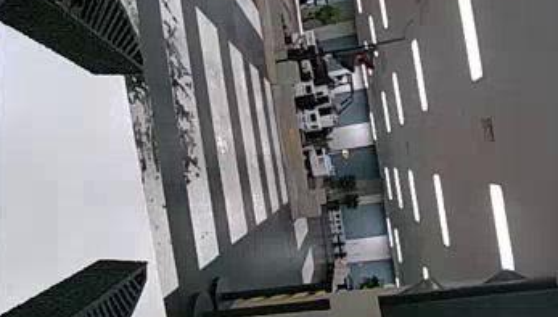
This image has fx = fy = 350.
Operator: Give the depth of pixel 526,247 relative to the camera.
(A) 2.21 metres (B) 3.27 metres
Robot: B
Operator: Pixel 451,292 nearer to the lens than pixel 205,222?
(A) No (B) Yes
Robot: B
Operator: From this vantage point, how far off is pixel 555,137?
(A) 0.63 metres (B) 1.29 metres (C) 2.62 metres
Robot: C
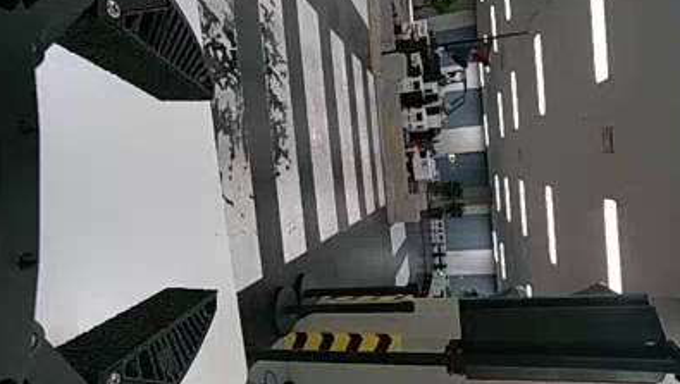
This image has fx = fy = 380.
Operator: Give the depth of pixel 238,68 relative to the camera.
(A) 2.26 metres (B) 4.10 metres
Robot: A
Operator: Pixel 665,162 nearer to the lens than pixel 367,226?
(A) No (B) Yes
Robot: B
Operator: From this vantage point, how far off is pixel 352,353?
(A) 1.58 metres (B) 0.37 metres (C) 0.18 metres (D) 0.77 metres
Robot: A
